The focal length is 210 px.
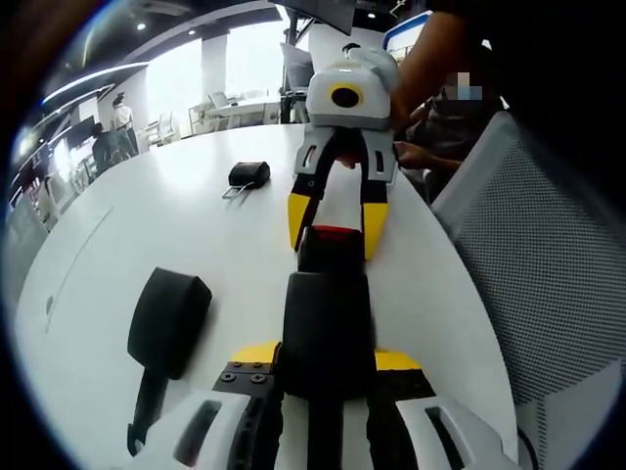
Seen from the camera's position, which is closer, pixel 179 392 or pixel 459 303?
pixel 179 392

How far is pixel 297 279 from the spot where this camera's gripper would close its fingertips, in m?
0.046

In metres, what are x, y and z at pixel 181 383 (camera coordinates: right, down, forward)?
(-0.096, 0.091, 0.096)

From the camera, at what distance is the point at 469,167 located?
20.3cm

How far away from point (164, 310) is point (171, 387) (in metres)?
0.056

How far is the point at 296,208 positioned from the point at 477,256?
20.5cm

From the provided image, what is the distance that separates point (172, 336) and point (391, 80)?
25.4 centimetres

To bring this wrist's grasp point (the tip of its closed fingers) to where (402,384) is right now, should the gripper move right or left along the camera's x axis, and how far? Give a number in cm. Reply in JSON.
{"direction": "right", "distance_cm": 2.8}

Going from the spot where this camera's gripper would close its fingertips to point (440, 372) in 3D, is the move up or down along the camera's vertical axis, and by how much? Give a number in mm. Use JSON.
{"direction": "down", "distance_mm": 28}

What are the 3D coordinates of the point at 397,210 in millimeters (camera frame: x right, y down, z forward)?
(93, -50, 242)

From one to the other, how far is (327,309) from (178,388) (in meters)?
0.120

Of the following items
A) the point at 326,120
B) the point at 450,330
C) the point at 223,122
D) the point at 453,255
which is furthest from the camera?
the point at 223,122

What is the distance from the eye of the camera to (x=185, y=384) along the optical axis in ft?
0.314

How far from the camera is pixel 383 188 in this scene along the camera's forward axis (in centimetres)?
17.0

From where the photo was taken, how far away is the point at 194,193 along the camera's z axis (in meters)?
0.257

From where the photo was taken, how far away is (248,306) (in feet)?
0.473

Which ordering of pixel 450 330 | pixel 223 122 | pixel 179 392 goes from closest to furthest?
pixel 179 392
pixel 450 330
pixel 223 122

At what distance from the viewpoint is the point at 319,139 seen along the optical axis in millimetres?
186

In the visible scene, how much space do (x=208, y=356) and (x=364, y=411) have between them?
10.8 centimetres

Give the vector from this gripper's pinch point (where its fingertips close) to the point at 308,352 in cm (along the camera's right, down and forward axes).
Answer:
(-1.0, -0.6, -1.8)

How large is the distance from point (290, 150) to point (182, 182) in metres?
0.216

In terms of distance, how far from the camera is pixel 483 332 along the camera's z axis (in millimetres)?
130

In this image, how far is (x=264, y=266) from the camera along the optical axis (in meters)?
0.172

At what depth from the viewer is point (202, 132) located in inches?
139.07

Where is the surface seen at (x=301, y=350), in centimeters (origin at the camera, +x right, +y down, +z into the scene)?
(-1.1, 5.2, 9.9)

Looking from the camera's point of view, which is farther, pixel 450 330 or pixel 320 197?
pixel 320 197

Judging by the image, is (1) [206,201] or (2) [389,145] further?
(1) [206,201]
